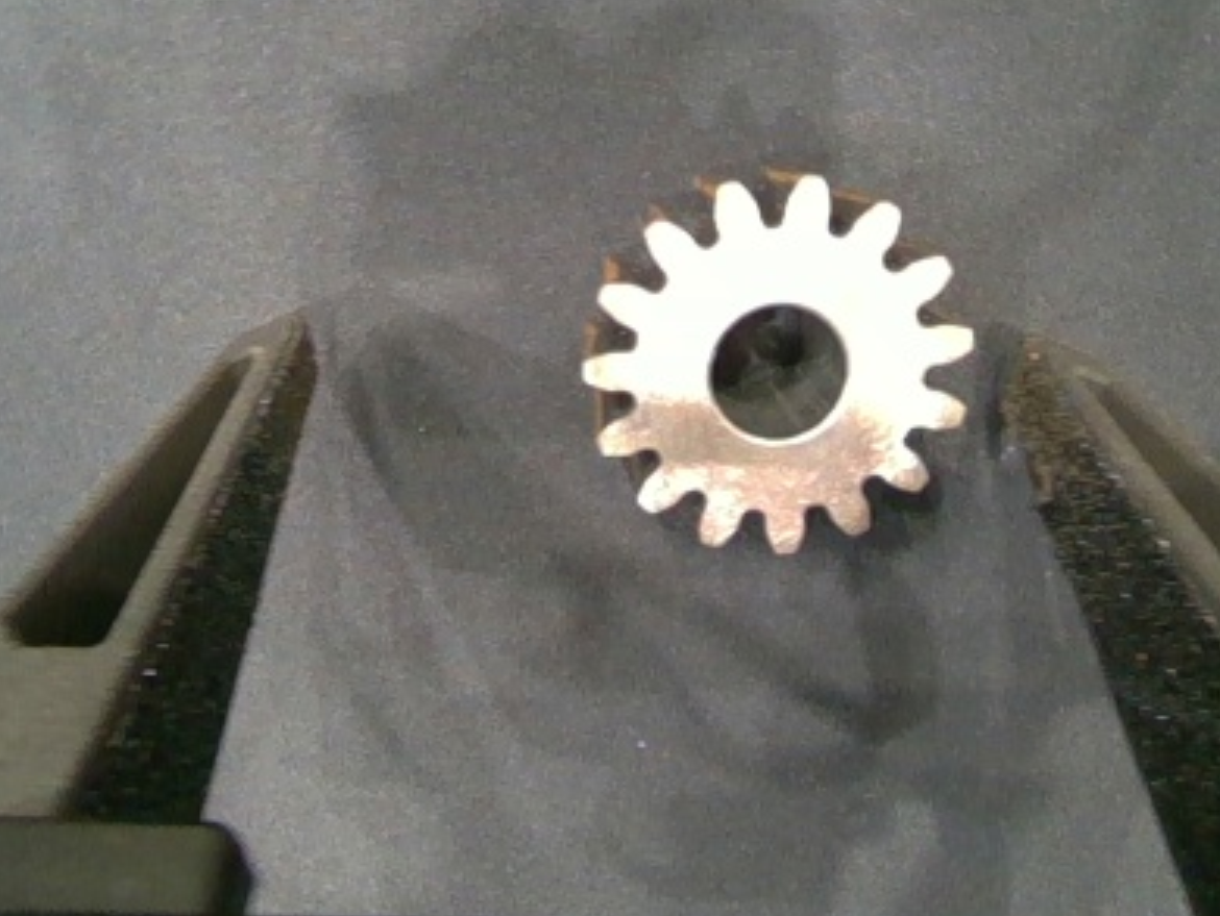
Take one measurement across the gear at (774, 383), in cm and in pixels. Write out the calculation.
Real size ≈ 3.7 cm
Opposite edges: (762, 515), (793, 189)
Size in the image = √((793 − 762)² + (515 − 189)²) = 327 px
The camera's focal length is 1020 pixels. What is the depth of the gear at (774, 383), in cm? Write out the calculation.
Distance from the camera = focal length × real size ÷ size in the image = 1020 × 3.7 ÷ 327 = 11.5 cm
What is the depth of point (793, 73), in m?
0.126
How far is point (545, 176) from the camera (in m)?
0.129
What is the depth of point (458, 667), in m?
0.148
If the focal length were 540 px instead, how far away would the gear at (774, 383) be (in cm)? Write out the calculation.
Distance from the camera = focal length × real size ÷ size in the image = 540 × 3.7 ÷ 327 = 6.1 cm
